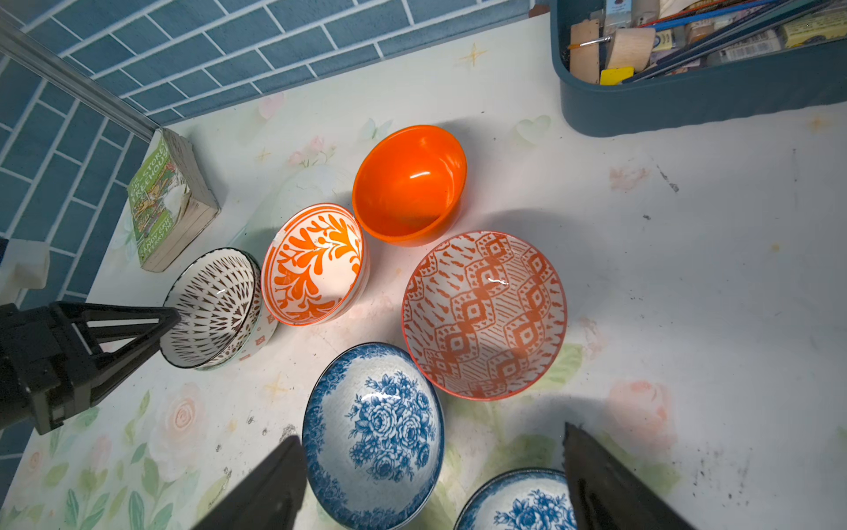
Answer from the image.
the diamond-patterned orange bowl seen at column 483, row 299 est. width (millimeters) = 117
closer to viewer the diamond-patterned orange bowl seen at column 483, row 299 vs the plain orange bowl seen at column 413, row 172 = diamond-patterned orange bowl
